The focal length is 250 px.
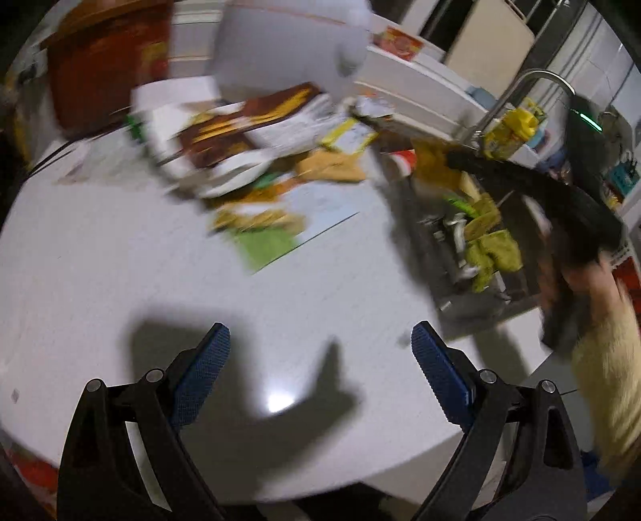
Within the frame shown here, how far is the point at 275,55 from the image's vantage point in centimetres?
18.6

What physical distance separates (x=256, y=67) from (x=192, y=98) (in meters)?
0.079

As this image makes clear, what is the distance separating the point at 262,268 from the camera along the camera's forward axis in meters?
0.193

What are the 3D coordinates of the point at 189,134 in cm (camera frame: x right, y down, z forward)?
(-11.4, -10.8, 17.0)

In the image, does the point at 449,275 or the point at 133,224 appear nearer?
the point at 133,224

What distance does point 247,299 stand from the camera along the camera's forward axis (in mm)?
177

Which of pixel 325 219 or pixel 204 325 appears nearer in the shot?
pixel 204 325

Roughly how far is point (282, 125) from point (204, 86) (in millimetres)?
133

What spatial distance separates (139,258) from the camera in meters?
0.159

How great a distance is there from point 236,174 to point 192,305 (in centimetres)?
10.6

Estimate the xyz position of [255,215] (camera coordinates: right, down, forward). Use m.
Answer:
(-0.055, -0.038, 0.197)

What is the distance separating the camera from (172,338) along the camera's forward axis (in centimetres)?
14.3

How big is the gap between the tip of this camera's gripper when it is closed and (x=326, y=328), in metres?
0.058

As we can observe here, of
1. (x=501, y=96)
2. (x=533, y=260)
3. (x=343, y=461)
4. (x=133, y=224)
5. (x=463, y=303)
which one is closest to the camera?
(x=343, y=461)

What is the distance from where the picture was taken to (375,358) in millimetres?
186

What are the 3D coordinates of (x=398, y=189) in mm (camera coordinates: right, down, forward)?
(102, -96, 310)

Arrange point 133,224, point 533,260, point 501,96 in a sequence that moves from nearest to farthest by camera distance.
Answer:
point 133,224
point 501,96
point 533,260

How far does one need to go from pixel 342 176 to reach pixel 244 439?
0.262 metres

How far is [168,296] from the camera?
0.156m

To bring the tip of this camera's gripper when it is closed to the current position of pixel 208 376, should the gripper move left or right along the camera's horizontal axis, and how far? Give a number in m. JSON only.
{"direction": "left", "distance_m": 0.045}

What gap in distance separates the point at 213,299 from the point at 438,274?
22.4 cm

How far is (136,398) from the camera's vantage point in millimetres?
53

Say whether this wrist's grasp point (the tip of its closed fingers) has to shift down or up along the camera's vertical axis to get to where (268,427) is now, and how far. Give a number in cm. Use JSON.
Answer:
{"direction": "down", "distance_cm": 7.7}

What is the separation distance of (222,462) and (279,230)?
0.188 metres

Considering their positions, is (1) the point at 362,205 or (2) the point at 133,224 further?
(1) the point at 362,205

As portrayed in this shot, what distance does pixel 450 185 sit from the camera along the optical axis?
0.683 feet

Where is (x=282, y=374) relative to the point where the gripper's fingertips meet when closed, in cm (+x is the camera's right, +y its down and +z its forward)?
(-2.8, 4.4, 2.8)
